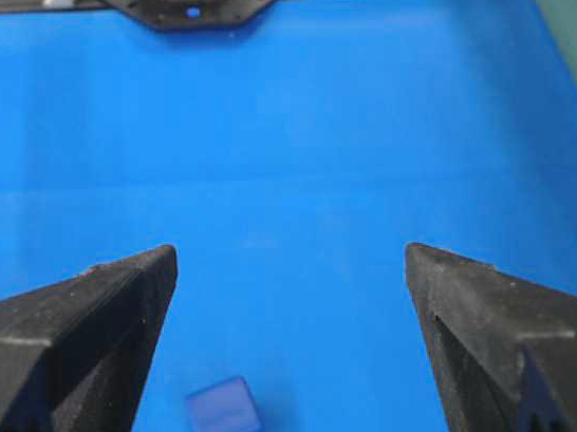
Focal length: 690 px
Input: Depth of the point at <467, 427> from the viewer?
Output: ~0.119 metres
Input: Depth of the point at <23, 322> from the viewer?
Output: ~0.100 metres
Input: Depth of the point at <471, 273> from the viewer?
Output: ~0.125 metres
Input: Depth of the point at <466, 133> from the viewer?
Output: ~0.605 metres
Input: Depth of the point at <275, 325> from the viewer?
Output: ~0.491 metres
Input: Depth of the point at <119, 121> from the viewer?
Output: ~0.607 metres
